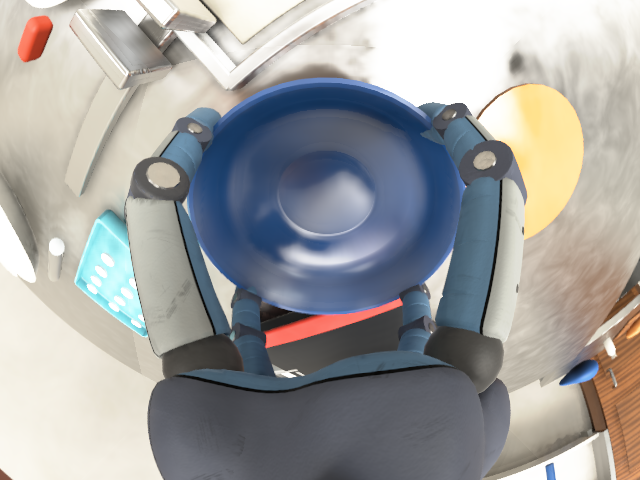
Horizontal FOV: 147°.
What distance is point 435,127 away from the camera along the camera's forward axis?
81 millimetres

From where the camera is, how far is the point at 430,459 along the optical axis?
1.9 cm

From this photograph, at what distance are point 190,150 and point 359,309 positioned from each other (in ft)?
0.473

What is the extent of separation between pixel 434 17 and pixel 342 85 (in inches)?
3.98

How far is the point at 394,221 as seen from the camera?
0.521ft

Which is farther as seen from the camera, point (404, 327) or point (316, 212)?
point (316, 212)

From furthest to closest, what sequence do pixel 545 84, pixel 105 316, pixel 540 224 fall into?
pixel 105 316
pixel 540 224
pixel 545 84

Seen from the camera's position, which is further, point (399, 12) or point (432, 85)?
point (432, 85)

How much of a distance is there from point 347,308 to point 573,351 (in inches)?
42.45

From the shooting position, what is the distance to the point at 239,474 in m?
0.025

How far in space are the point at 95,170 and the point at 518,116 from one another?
36.5 centimetres

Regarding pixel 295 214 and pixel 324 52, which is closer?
pixel 324 52

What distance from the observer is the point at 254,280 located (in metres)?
0.165

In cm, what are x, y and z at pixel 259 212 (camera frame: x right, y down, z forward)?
(-4.0, -1.8, 15.9)

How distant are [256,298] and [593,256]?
468 millimetres

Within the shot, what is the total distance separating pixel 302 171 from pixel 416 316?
108mm

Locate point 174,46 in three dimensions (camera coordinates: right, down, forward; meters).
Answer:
(-0.097, -0.129, 0.110)

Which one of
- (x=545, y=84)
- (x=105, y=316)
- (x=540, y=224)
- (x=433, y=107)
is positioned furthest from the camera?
(x=105, y=316)

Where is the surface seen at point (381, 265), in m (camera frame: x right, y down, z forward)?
(0.044, 0.018, 0.174)

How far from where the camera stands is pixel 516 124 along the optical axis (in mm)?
127

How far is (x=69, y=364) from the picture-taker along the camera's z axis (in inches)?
18.68

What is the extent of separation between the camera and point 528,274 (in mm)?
236

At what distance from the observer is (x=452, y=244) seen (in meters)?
0.127
